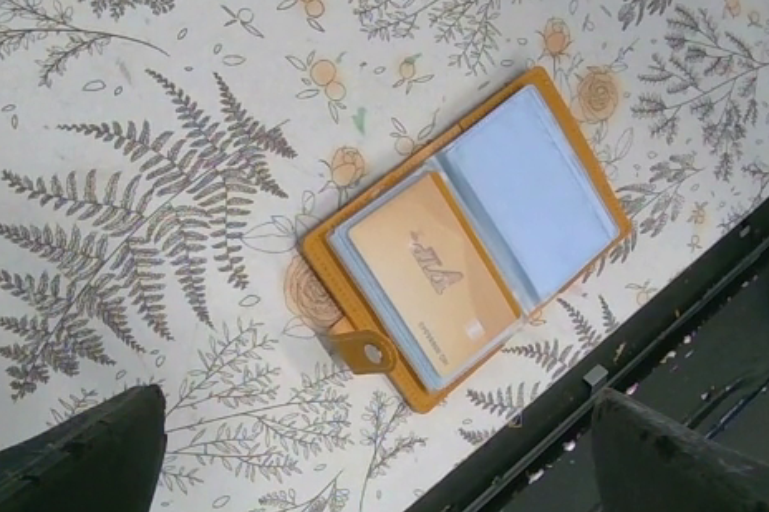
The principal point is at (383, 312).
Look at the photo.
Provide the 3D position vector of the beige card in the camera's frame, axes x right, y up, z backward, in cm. (1.6, 3.3, -33.4)
